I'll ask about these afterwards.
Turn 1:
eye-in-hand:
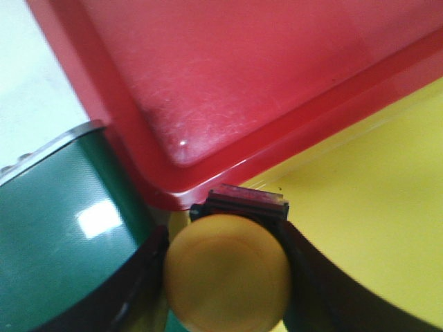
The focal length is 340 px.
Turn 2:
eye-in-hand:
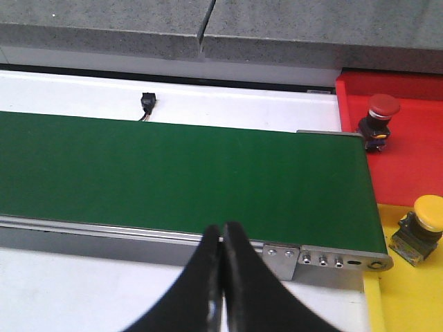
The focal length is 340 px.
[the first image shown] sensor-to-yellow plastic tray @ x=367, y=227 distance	0.228 m
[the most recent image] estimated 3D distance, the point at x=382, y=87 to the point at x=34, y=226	0.514 m
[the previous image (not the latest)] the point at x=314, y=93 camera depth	0.224 m
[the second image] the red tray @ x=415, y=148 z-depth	0.477 m
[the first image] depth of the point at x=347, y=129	0.196 m
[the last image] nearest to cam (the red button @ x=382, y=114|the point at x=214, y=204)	the point at x=214, y=204
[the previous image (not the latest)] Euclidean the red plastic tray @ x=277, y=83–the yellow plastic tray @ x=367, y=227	0.113 m
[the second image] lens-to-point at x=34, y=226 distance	0.342 m
